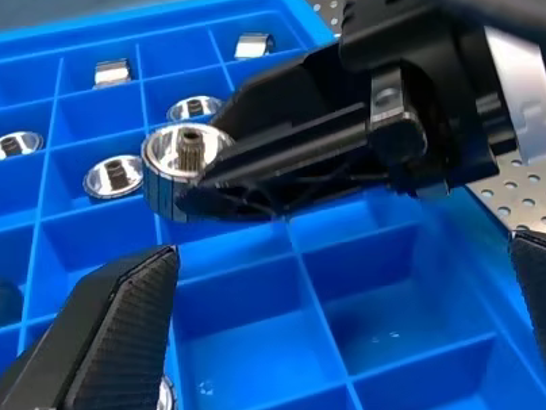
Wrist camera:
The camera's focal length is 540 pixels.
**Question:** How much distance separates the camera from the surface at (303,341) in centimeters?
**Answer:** 21.4

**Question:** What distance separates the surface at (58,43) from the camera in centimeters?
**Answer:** 31.4

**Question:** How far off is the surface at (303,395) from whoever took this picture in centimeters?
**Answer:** 16.4

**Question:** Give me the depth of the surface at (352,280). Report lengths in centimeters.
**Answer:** 22.3

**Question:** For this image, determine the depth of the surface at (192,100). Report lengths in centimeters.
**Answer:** 28.4

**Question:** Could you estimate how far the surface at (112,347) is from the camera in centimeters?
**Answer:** 7.5

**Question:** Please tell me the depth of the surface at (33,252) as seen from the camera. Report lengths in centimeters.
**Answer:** 21.0

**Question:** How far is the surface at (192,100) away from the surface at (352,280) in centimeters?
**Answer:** 13.0

